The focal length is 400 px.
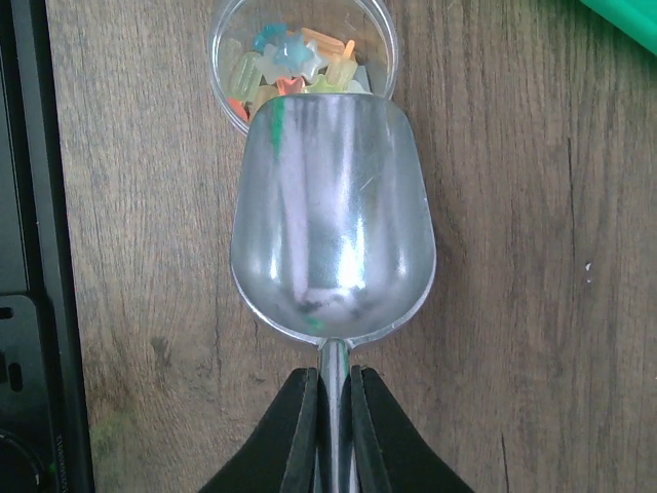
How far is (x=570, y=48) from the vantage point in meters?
0.243

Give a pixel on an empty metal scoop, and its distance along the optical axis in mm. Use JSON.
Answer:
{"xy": [334, 221], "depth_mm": 110}

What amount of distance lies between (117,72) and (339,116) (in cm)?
17.0

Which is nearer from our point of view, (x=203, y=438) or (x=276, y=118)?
(x=276, y=118)

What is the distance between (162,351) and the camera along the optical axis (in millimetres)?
231

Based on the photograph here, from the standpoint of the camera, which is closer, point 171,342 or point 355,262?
point 355,262

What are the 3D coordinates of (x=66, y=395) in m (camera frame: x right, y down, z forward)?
(-0.149, 0.086, 0.227)

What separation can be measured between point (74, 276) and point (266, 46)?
0.544 ft

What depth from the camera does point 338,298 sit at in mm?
104

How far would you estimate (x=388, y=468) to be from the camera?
2.08 inches

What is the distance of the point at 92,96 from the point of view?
8.68 inches

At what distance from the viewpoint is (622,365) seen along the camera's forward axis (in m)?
0.257

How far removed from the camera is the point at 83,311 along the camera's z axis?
226 millimetres

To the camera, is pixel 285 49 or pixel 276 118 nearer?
pixel 276 118

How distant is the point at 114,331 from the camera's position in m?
0.228

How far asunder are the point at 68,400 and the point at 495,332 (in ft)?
0.841

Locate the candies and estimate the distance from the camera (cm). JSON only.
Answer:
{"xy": [298, 57], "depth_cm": 21.5}

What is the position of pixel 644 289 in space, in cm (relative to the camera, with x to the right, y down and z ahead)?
(20.5, 2.8, 25.6)

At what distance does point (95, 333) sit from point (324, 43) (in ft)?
0.683
